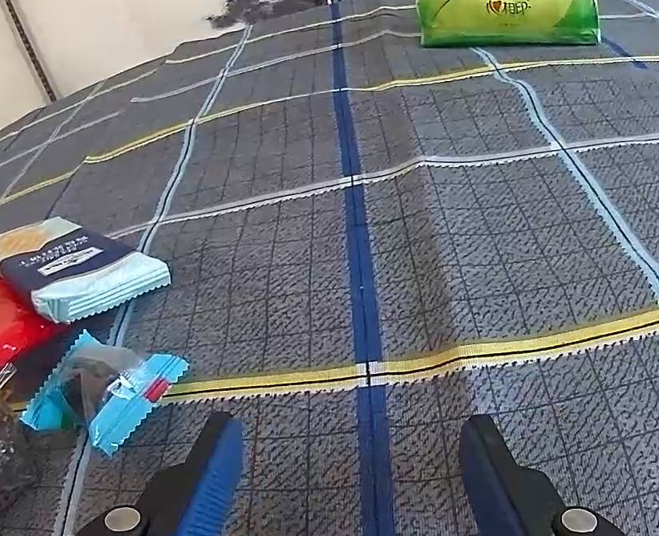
Question: Check whether the distance from the camera to the spot at pixel (314, 446) is below 100 mm.
Answer: No

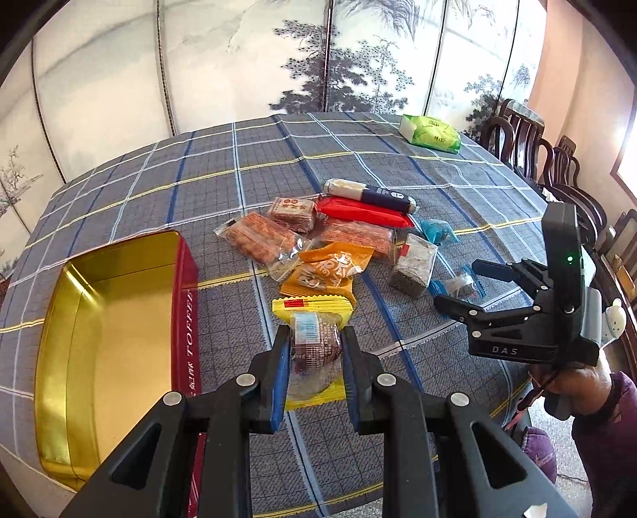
Question: Check whether the distance from the camera to the spot at pixel (443, 196) is below 220 mm.
Answer: No

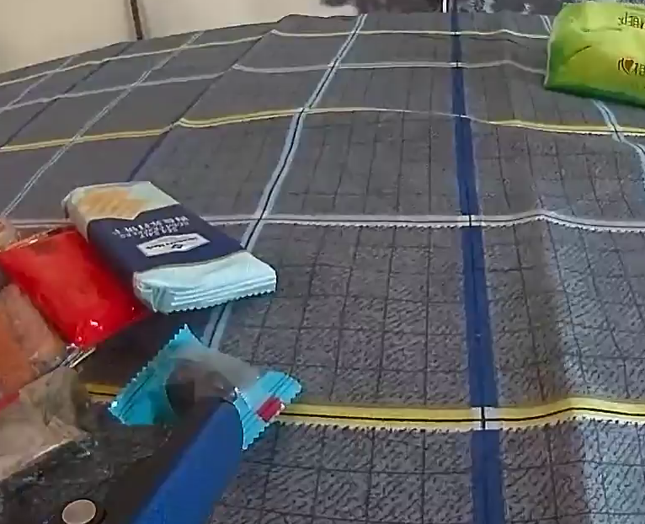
Question: Check whether the distance from the camera to the spot at pixel (470, 350) is below 140 mm.
Answer: No

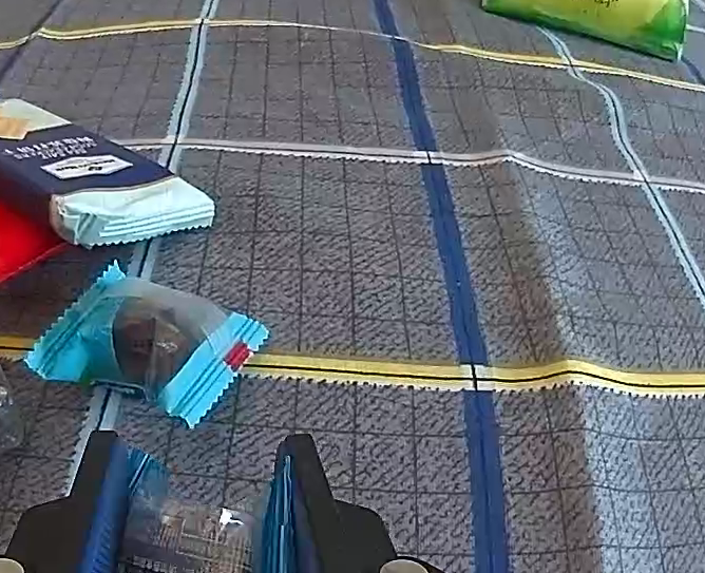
Question: Check whether the distance from the camera to the spot at pixel (396, 264) is below 500 mm.
Answer: Yes

